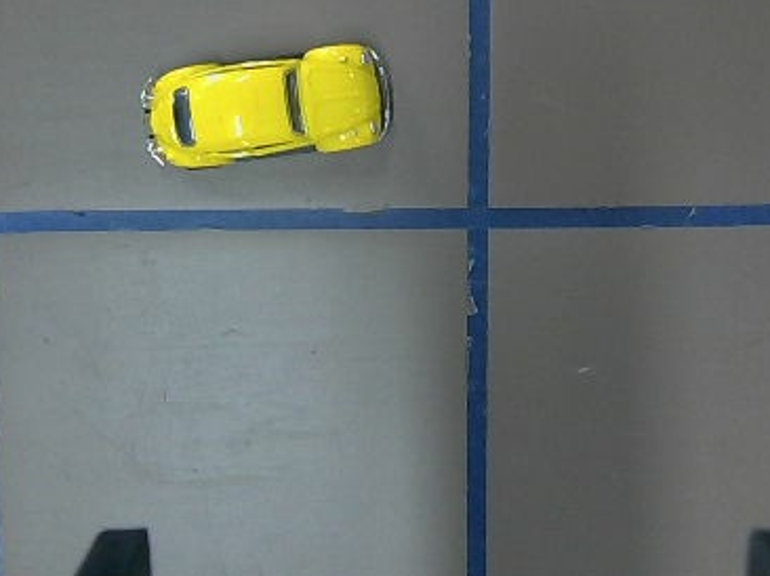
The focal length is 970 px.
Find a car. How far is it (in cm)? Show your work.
Pixel: (325, 99)
Endpoints: (146, 121), (390, 91)
Span in the image = √((390 − 146)² + (121 − 91)²) = 246 px
Physical span ≈ 11.3 cm
Depth = focal length × physical span / span in the image = 970 × 11.3 / 246 = 44.6 cm
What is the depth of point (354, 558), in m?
0.482
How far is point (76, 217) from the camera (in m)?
0.468
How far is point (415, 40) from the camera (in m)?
0.458
